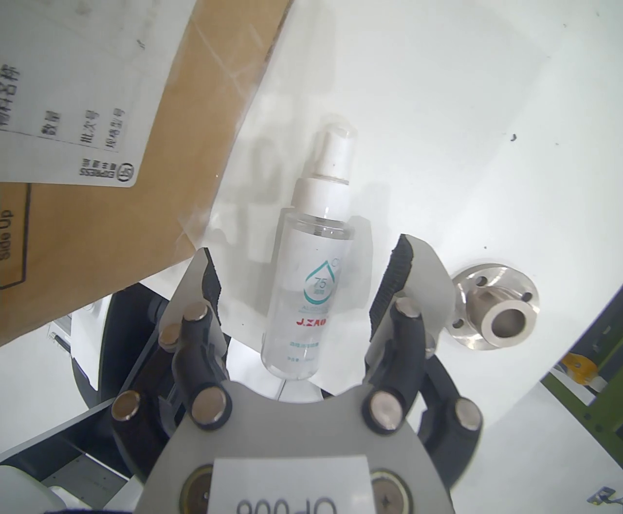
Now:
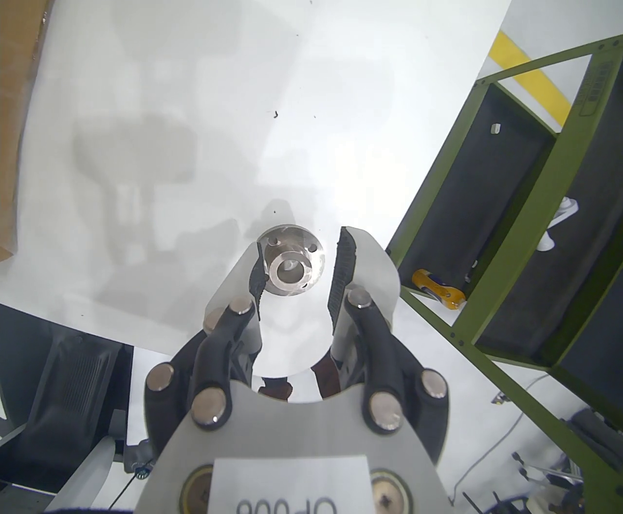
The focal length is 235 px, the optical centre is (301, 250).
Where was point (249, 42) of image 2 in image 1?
[494, 59]
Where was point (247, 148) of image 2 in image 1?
[467, 173]
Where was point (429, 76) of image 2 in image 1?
out of view
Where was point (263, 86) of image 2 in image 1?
[500, 107]
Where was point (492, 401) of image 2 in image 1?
[589, 499]
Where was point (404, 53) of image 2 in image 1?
out of view
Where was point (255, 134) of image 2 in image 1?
[480, 157]
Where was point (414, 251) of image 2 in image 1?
hidden
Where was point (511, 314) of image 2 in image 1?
out of view
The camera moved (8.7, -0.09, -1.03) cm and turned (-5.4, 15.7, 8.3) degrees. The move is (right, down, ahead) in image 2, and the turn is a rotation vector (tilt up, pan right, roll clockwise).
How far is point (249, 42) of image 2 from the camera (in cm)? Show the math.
Same point in image 1: (494, 59)
Lens distortion: too large to triangulate
Estimated depth ≈ 13.5 cm
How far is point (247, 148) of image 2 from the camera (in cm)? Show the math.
Same point in image 1: (467, 173)
Lens distortion: too large to triangulate
Estimated depth ≈ 15.6 cm
